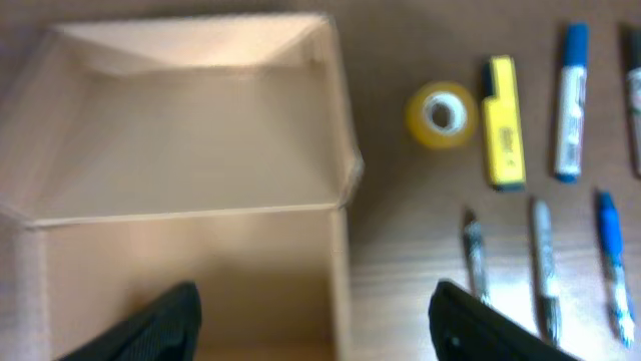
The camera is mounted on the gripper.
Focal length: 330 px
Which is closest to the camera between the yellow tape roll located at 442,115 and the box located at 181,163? box
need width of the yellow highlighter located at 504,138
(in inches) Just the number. 1.1
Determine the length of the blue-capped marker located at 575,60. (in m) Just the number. 0.141
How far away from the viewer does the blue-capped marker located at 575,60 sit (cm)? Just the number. 28.4
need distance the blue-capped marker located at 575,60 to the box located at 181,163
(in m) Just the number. 0.338
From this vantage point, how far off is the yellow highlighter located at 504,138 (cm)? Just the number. 28.4
